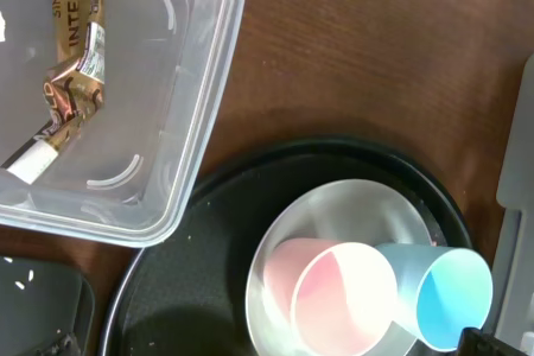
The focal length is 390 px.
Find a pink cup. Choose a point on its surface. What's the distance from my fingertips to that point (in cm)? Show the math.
Where the fingertips would meet: pixel (267, 350), depth ~ 9.5 cm
Pink cup: pixel (332, 322), depth ~ 25.8 cm
Ahead = object depth - fingertip depth = 25.8 - 9.5 = 16.3 cm
Right of the fingertips ~ 4.2 cm
Down from the fingertips ~ 3.9 cm
Distance = sqrt(ahead**2 + right**2 + down**2) = sqrt(16.3**2 + 4.2**2 + 3.9**2) = 17.3 cm
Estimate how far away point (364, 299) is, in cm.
26.2
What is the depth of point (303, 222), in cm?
32.3
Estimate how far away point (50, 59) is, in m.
0.24
